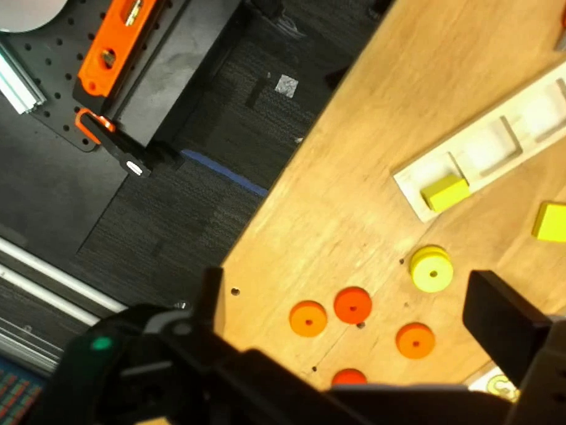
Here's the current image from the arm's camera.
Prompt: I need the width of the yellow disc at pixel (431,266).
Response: 3.6 cm

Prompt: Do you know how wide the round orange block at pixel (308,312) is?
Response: 3.8 cm

